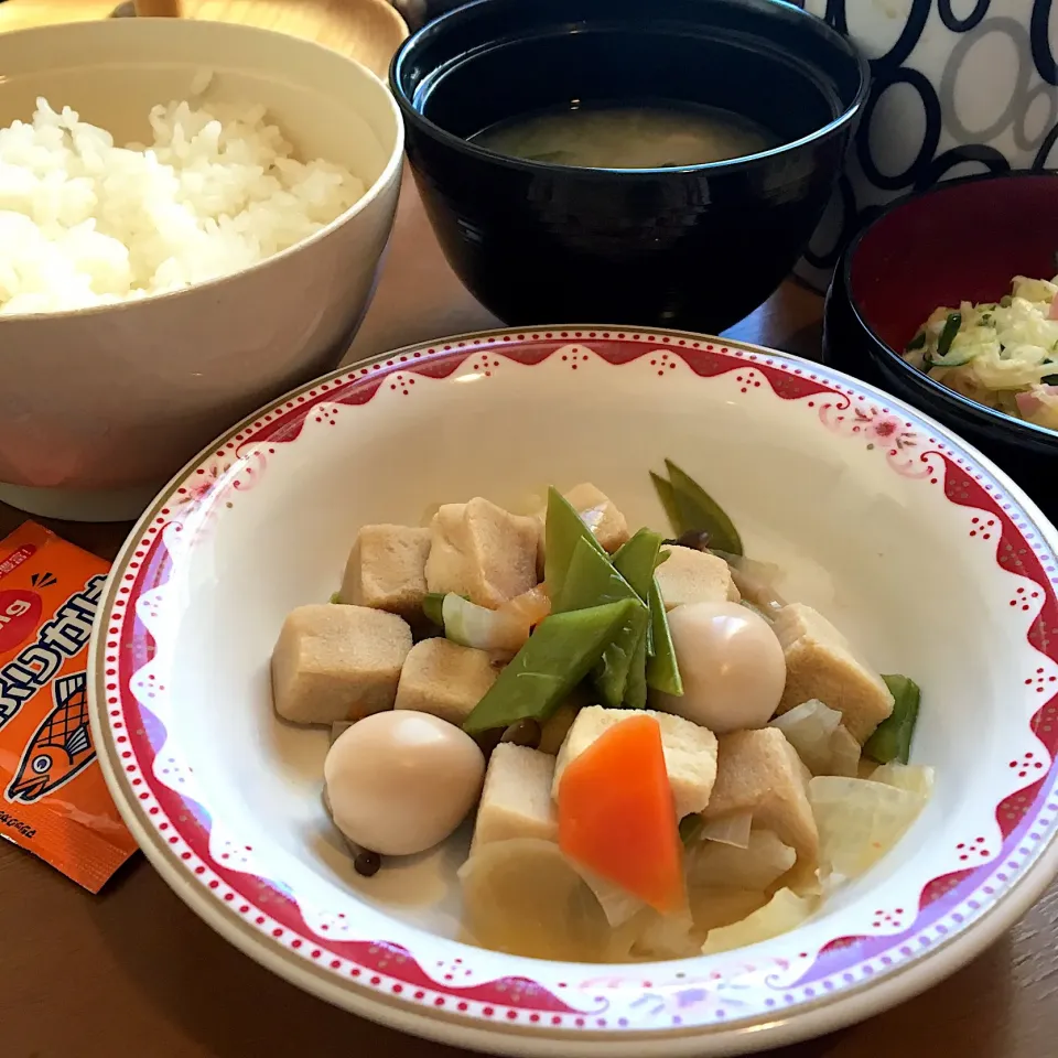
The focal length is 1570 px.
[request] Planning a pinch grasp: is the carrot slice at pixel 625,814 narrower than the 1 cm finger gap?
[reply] no
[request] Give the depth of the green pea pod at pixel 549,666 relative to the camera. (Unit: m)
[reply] 0.300 m
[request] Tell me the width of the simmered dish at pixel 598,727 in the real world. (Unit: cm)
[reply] 12.7 cm
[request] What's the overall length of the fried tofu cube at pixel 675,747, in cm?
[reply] 2.8 cm
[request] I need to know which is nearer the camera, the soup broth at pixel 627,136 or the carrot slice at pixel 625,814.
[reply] the carrot slice
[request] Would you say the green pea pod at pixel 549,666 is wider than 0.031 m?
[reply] no
